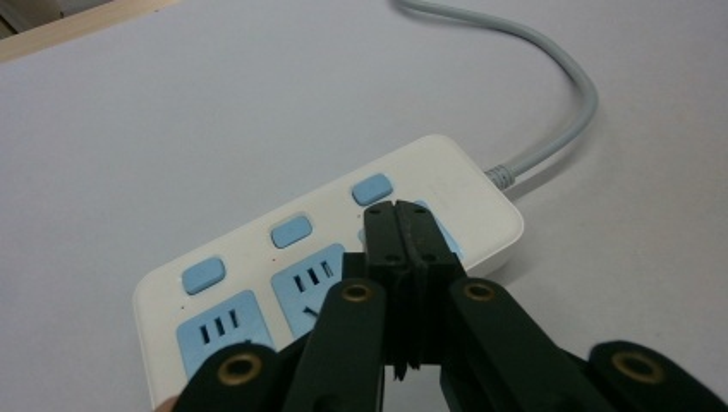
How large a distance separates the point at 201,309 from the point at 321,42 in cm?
22.4

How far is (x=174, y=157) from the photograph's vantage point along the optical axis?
9.48 inches

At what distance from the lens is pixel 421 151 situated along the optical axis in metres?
0.19

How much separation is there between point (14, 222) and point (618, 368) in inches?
11.86

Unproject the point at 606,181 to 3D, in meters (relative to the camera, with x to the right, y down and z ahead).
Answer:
(0.133, -0.014, 0.203)

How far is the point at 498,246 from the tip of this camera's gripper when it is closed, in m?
0.07

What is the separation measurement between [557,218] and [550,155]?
0.122 ft

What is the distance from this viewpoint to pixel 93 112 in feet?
0.89

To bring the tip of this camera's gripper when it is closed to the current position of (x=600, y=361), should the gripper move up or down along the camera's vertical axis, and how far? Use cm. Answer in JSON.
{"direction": "down", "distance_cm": 1.7}

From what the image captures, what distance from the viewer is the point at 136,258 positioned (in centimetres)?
20.3

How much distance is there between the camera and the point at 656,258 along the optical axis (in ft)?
0.58

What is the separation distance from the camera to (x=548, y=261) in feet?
0.60

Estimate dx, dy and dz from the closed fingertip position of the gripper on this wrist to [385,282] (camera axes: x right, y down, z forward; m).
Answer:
(-0.005, 0.009, -0.033)

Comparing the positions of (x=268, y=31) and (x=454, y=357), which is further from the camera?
(x=268, y=31)

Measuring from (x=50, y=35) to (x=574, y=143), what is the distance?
0.51 m

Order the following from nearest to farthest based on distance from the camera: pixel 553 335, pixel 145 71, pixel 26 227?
pixel 553 335, pixel 26 227, pixel 145 71

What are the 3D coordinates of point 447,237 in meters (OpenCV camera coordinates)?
(0.036, 0.014, 0.162)

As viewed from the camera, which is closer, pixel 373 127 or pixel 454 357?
pixel 454 357

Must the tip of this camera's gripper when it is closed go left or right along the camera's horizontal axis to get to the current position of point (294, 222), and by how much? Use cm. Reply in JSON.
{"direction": "left", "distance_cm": 4.2}

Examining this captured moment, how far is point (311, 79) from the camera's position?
27.0 centimetres

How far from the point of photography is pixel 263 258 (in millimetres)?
165

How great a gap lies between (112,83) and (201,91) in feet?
0.26

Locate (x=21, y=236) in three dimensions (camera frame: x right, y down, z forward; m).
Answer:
(-0.202, 0.017, 0.218)

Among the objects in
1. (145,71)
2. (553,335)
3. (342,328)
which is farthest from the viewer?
(145,71)

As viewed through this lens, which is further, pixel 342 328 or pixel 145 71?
pixel 145 71

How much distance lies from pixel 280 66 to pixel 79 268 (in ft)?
0.61

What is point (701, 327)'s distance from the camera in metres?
0.16
